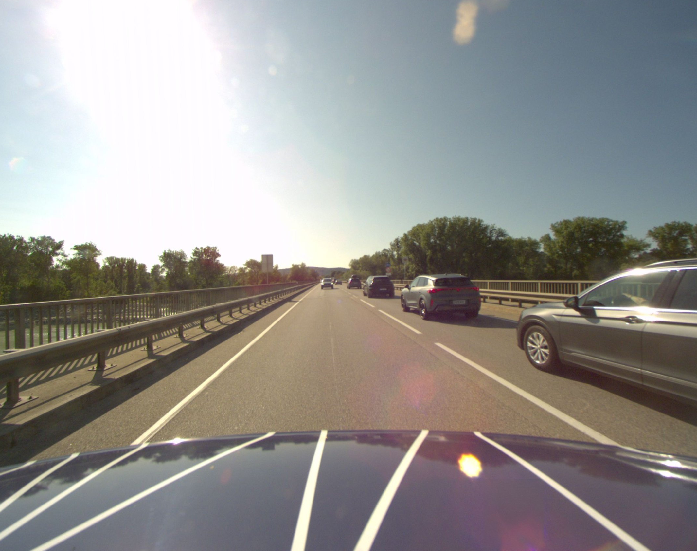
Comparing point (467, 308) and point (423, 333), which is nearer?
point (423, 333)

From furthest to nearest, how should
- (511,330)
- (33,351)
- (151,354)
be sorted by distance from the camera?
(511,330)
(151,354)
(33,351)

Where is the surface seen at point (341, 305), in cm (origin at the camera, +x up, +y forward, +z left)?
(-185, 1838, 50)

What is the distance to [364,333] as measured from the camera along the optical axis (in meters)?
8.97

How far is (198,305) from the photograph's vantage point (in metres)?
10.6

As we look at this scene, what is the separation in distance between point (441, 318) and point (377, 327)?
204 centimetres

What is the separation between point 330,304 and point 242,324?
8938 mm

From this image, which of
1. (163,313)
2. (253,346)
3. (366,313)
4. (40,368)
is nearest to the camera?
(40,368)

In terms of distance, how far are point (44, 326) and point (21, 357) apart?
21.3 inches

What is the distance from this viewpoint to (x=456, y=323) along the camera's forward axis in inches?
412

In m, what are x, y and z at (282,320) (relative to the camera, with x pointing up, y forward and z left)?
(-1.86, 11.96, 2.71)

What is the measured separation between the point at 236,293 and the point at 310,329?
7.35 metres

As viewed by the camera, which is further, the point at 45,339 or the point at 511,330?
the point at 511,330

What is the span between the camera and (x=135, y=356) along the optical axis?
570cm

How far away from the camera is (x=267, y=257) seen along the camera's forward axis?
24892mm

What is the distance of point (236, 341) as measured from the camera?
8103 millimetres

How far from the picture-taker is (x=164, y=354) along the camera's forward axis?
5.93m

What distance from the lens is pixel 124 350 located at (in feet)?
14.8

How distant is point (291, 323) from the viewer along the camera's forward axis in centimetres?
1119

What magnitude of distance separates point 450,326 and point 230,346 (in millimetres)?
6696

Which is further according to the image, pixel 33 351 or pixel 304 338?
pixel 304 338

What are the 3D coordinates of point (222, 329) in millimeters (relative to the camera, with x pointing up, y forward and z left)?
(-1696, 9001, 3979)

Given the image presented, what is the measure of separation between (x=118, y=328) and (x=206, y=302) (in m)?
5.12
